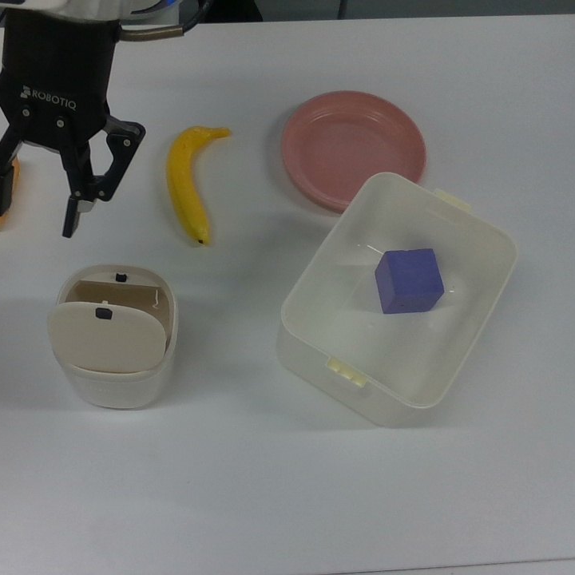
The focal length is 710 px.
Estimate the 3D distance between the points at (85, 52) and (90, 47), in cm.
0.4
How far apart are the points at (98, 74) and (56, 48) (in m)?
0.036
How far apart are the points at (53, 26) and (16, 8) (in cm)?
3.1
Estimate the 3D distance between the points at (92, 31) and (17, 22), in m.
0.048
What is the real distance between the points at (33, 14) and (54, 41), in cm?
2.5
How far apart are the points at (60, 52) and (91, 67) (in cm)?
2.4
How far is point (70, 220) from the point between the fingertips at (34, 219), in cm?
3.7
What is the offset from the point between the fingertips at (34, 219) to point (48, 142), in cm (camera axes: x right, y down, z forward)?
2.1, -5.1, -5.3
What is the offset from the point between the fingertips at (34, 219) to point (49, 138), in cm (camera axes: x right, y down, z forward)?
2.2, -5.4, -5.6
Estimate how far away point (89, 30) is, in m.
0.464
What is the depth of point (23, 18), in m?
0.453
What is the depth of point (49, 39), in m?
0.454
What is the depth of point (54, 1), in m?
0.429
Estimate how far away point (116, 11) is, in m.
0.452
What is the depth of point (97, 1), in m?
0.438
